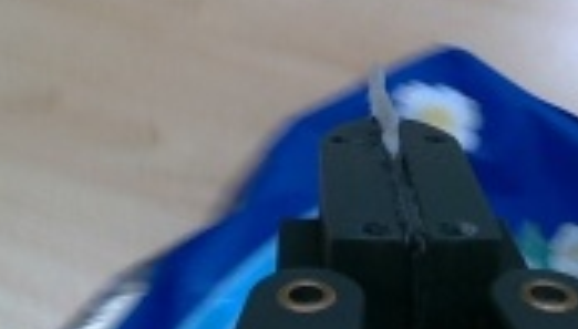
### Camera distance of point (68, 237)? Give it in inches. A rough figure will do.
~9 inches

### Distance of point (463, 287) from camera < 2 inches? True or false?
False

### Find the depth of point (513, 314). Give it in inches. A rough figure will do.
~3 inches

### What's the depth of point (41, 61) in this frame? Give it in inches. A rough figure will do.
~11 inches

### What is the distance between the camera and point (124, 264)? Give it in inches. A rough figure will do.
~9 inches

